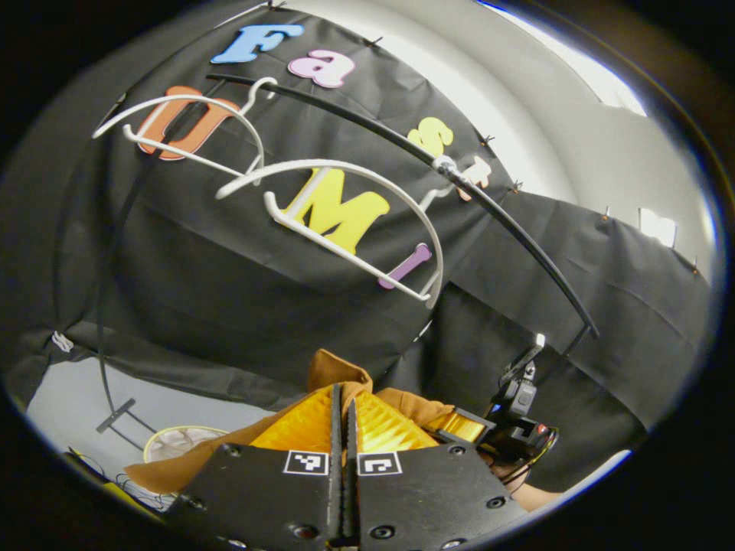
* **the point at (x=350, y=425) z-depth:** 86 millimeters
* **greater camera distance (the point at (x=327, y=402), the point at (x=413, y=454)):** The point at (x=327, y=402)
* **distance camera to the point at (x=444, y=246):** 943 millimeters
* **true distance the point at (x=350, y=425) to the point at (x=155, y=360):** 1276 millimeters
* **the point at (x=182, y=275) observed depth:** 699 millimeters
* **the point at (x=189, y=321) camera depth:** 774 millimeters
